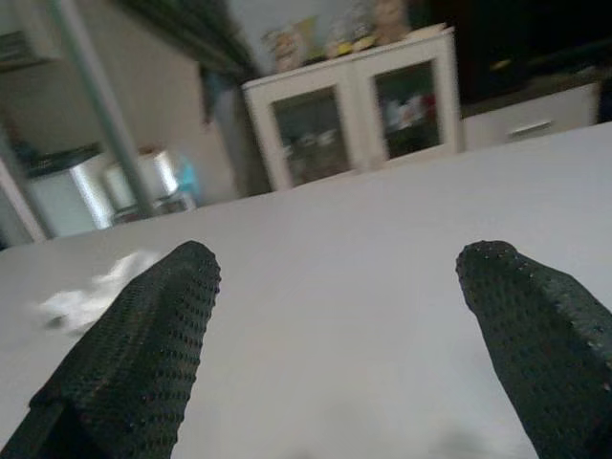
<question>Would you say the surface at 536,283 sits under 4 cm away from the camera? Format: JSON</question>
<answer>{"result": false}</answer>
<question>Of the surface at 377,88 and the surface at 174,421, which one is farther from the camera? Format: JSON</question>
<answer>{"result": "surface at 377,88"}</answer>
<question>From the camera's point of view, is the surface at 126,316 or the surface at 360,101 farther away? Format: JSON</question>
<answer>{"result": "surface at 360,101"}</answer>
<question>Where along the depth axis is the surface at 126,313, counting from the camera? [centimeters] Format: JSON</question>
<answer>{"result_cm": 6.7}</answer>
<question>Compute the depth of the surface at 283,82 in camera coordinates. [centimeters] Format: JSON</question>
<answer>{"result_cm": 104.9}</answer>
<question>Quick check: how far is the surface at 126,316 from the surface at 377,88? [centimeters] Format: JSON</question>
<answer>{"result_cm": 114.1}</answer>
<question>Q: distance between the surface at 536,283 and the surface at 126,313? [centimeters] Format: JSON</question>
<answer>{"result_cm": 7.5}</answer>
